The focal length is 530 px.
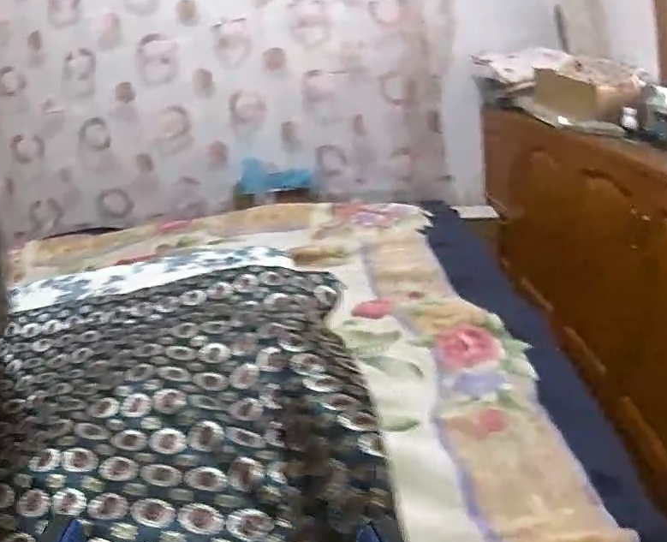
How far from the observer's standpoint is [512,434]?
64.1 cm

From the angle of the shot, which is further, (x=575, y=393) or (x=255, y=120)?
(x=255, y=120)

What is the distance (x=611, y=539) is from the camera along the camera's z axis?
0.45 metres

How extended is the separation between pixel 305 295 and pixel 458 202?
2083mm

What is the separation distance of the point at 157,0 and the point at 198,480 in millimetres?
2182

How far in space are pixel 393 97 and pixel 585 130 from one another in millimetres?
873

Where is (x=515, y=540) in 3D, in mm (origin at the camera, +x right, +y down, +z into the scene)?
(200, 258, 469)

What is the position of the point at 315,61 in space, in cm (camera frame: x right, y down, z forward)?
(-3.6, -86.7, 206.6)

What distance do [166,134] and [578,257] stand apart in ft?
5.33

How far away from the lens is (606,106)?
1454 millimetres

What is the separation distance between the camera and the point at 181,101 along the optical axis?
81.45 inches

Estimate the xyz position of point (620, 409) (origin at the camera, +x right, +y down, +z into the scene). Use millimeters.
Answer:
(826, 329, 1301)

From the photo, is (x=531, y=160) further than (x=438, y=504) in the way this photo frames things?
Yes

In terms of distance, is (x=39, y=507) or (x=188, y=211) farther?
(x=188, y=211)

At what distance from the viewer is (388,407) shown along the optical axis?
2.292 ft

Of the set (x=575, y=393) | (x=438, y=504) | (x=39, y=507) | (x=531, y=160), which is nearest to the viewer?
(x=39, y=507)

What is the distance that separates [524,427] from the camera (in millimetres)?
652

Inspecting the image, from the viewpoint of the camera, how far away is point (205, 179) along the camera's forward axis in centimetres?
218.6

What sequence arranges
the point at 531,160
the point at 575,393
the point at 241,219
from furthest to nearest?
1. the point at 531,160
2. the point at 241,219
3. the point at 575,393

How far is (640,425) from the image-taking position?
119.1cm

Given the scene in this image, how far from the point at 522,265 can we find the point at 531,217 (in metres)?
0.22

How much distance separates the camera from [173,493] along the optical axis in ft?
0.63

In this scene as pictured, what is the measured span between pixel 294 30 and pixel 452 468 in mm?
1897
